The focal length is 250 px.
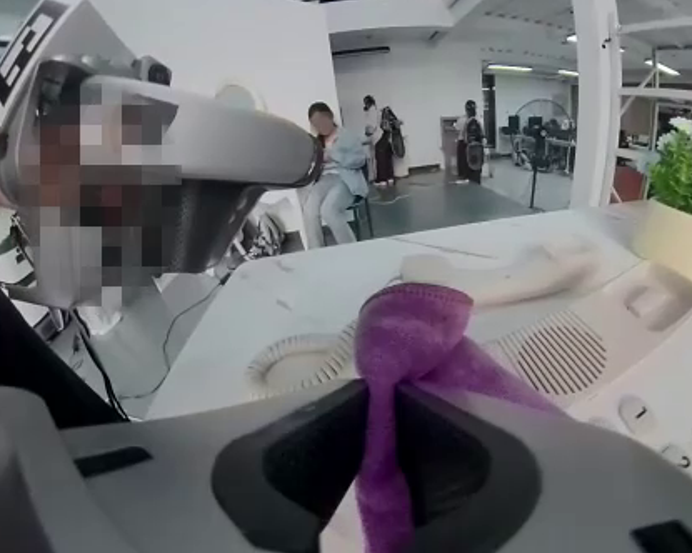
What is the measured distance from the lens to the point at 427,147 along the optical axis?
14.326 ft

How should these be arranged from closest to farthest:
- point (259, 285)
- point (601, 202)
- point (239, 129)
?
point (239, 129) < point (259, 285) < point (601, 202)

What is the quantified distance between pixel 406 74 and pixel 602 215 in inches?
193.88

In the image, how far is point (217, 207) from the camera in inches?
4.77

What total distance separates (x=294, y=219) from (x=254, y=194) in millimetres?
2381

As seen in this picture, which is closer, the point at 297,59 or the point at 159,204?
the point at 159,204

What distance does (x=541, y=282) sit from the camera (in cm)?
19.0

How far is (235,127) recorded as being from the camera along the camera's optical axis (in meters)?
0.08

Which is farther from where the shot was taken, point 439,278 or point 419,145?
point 419,145

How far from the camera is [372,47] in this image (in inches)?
129.43

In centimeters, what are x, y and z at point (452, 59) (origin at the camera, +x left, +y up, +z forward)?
(-186.2, 406.6, 343.0)

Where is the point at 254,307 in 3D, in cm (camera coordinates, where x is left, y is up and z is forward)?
(10.7, -3.6, 29.3)

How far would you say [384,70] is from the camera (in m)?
3.64

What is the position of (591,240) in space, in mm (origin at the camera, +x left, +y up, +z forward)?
(-347, 46, 256)

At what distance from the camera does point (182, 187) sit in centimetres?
10.4

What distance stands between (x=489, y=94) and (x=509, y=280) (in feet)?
18.52

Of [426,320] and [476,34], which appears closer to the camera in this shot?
[426,320]

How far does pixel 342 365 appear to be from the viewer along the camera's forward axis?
0.18 meters

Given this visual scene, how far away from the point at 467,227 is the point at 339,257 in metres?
0.21

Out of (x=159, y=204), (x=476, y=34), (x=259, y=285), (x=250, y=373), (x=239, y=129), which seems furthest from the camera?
(x=476, y=34)

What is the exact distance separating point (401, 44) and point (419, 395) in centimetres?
538.0

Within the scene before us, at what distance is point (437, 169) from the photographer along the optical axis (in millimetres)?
4551

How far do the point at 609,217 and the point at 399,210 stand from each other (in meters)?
2.73
